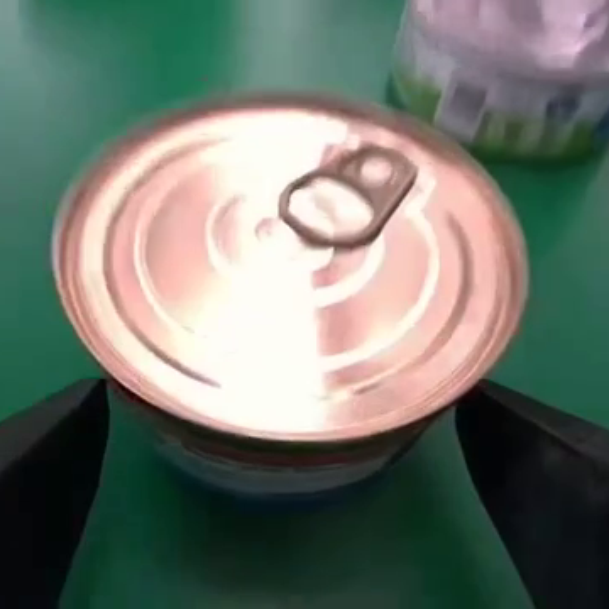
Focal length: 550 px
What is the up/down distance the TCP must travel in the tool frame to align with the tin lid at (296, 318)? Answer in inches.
up: 1.0

